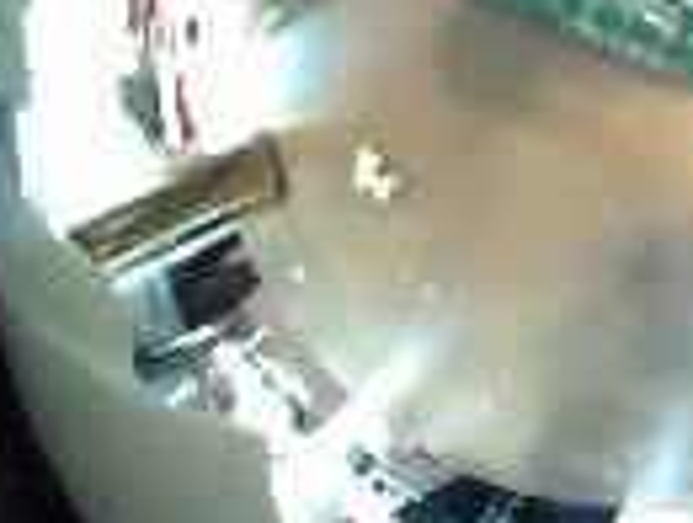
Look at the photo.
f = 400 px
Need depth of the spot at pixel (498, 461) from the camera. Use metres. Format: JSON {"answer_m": 0.459}
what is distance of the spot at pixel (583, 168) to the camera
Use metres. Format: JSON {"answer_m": 0.184}
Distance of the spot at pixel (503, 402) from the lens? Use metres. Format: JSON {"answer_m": 0.368}
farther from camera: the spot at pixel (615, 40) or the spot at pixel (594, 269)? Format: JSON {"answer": "spot at pixel (594, 269)"}
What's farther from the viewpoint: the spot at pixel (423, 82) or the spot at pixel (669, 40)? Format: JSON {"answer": "spot at pixel (423, 82)"}
